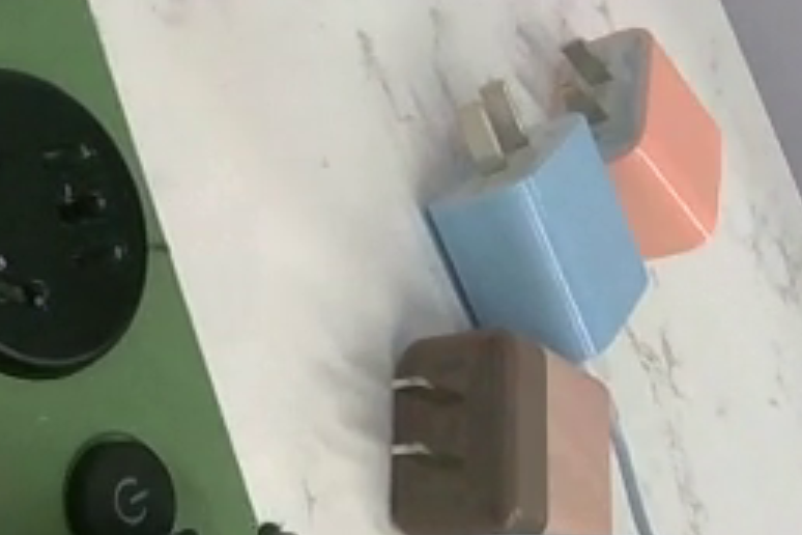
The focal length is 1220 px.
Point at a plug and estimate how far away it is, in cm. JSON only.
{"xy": [657, 132], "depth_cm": 29.3}
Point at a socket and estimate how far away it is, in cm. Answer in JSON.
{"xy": [13, 200], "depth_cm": 14.0}
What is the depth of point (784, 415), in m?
0.411
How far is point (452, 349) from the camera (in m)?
0.237
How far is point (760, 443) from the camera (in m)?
0.393
